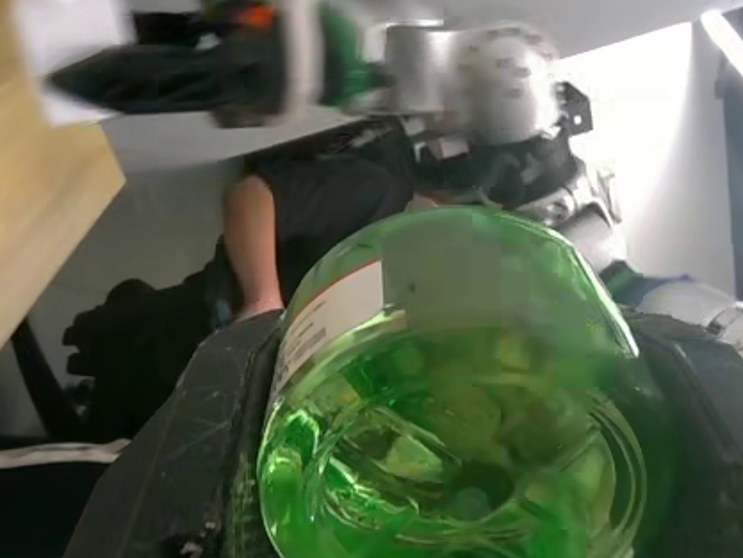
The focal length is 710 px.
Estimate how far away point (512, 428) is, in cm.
7.2
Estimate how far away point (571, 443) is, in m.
0.072
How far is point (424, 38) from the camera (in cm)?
32.1
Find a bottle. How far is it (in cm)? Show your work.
Location: (455, 467)
Edge pixels: (268, 418), (665, 418)
Apparent size = 665 − 268 = 397 px
Real size ≈ 4.0 cm
Depth = focal length × real size ÷ apparent size = 710 × 4.0 ÷ 397 = 7.2 cm
